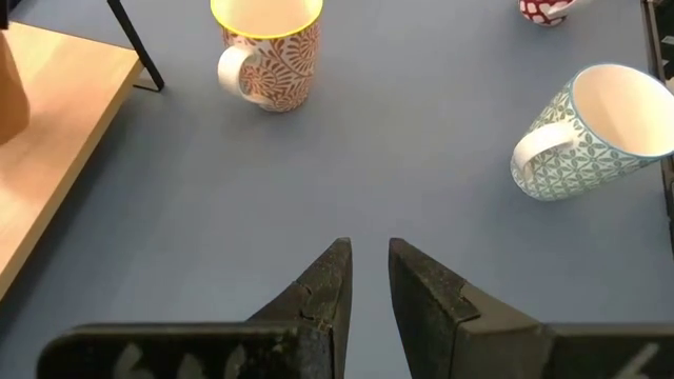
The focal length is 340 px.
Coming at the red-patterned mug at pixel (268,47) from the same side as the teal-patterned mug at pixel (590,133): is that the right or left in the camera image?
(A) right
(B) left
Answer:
A
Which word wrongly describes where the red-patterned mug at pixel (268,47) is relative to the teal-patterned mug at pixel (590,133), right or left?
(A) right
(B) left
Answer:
A
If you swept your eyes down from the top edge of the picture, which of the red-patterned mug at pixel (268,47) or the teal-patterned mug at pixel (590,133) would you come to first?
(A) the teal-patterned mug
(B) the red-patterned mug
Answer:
B
